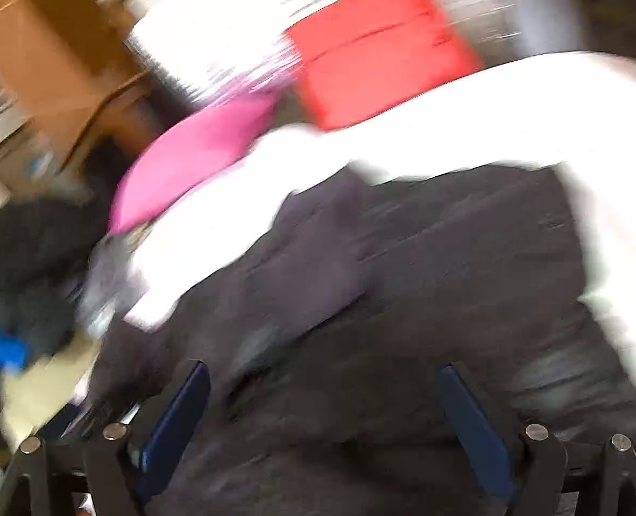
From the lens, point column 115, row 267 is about 27in away.
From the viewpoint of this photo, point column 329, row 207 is 15in away.
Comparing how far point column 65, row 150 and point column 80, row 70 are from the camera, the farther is point column 65, row 150.
